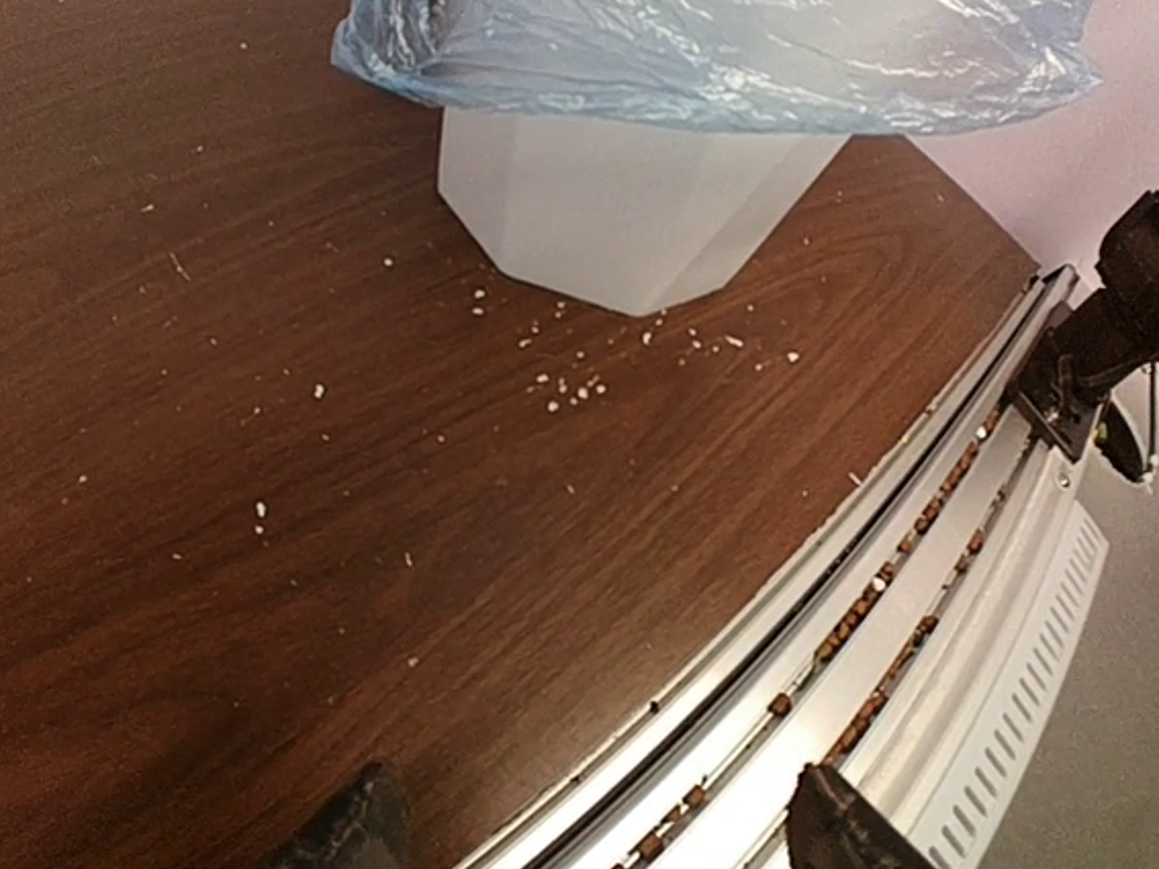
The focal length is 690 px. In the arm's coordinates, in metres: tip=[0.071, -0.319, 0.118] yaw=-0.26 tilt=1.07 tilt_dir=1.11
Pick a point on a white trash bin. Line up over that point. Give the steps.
White trash bin: at (626, 203)
Going straight down, the gripper lands at: (470, 829)
Gap right in the picture: about 0.024 m
Gap up in the picture: about 0.204 m
Picture right, in the arm's axes = (cos(yaw), sin(yaw)) = (cos(-0.26), sin(-0.26)) = (0.966, -0.257)
Picture up, in the arm's axes = (-sin(yaw), cos(yaw)) = (0.257, 0.966)
Move = gap right * picture right + gap up * picture up = 0.024 * (0.966, -0.257) + 0.204 * (0.257, 0.966) = (0.076, 0.191) m
Goal = tip + move = (0.071, -0.319) + (0.076, 0.191) = (0.147, -0.128) m
Distance to move = sqrt(0.076^2 + 0.191^2) = 0.206 m
Already lined up (within 0.02 m)? 0.206 >= 0.02, so no
